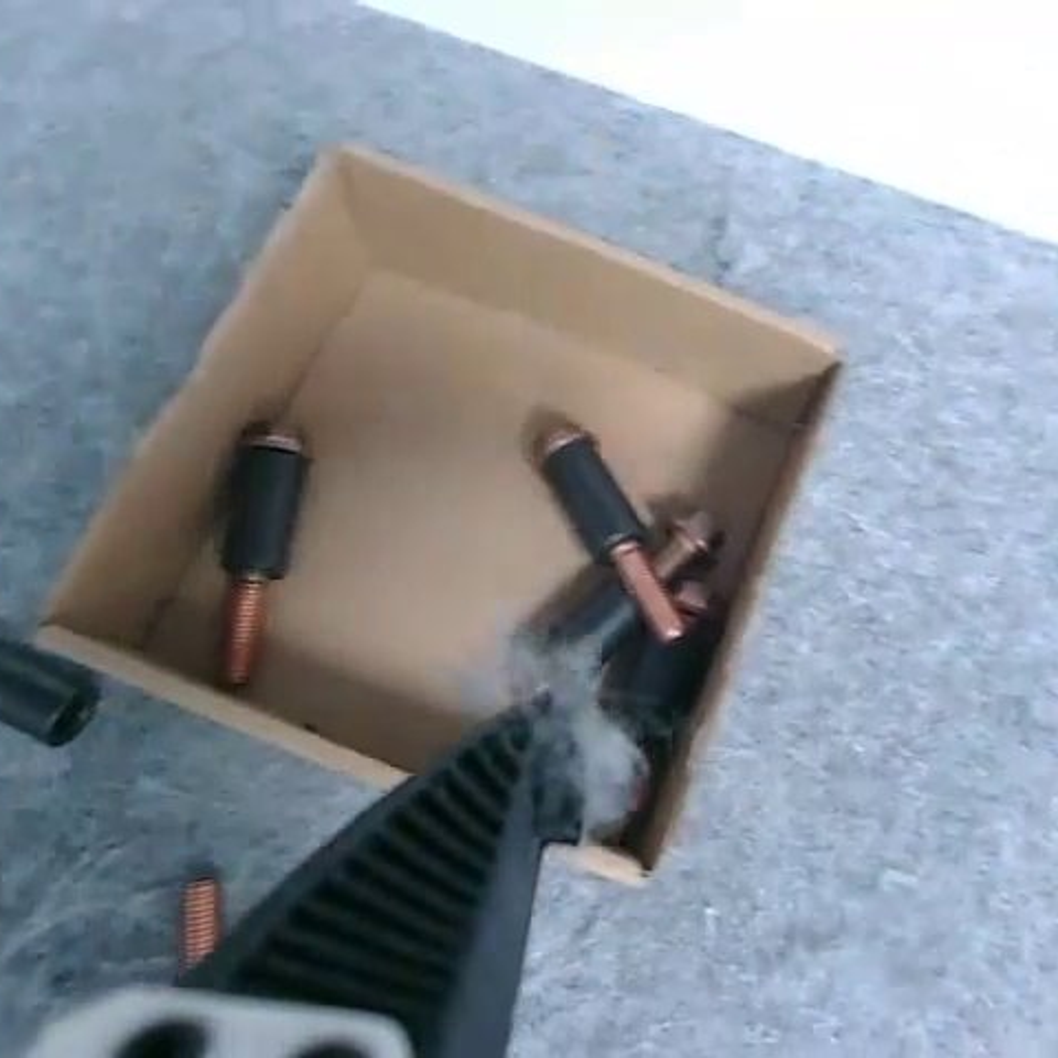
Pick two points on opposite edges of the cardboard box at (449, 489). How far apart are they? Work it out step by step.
True span ≈ 15.5 cm
Edge pixels: (339, 767), (554, 226)
Apparent span = √((554 - 339)² + (767 - 226)²) = 582 px
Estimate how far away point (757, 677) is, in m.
0.298
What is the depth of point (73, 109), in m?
0.328
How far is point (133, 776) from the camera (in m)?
0.269
